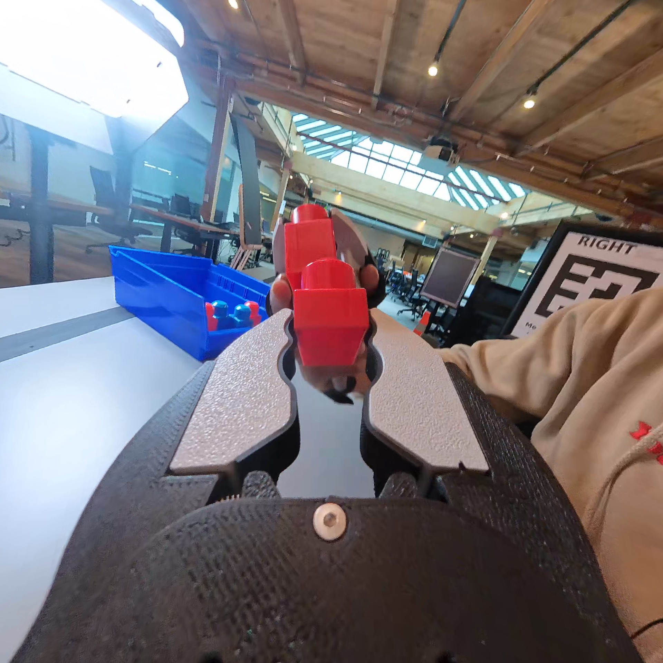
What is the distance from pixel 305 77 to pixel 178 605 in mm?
5960

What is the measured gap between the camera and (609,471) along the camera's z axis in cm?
26.4

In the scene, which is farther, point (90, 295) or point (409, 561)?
point (90, 295)

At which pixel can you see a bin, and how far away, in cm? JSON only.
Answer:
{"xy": [168, 290], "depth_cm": 42.2}

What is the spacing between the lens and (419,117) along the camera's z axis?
4.341m

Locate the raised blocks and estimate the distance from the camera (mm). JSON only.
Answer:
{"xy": [330, 319], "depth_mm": 117}

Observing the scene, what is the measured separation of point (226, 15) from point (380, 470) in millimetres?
5812

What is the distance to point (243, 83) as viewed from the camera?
4540 mm

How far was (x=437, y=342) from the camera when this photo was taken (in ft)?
4.285

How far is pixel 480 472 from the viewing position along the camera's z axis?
0.062 metres

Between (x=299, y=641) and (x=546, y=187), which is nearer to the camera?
(x=299, y=641)

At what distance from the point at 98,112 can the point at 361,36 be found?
4.301 m

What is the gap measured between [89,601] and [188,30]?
20.637ft

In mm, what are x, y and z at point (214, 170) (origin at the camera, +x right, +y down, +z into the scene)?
(-2066, -2850, 4931)

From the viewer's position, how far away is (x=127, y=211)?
135.48 inches

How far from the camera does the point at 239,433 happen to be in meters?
0.070

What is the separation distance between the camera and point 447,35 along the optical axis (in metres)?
2.883

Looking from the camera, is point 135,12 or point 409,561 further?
point 135,12

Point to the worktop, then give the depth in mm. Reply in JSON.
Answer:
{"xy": [71, 376], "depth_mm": 311}

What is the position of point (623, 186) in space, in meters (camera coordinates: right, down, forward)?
(4.475, -2.223, 4.259)
